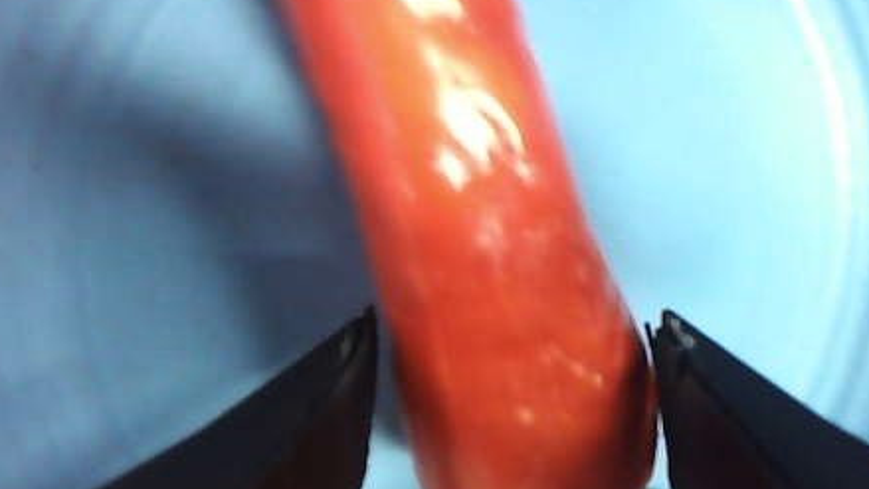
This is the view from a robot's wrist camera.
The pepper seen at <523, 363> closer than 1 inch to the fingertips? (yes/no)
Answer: Yes
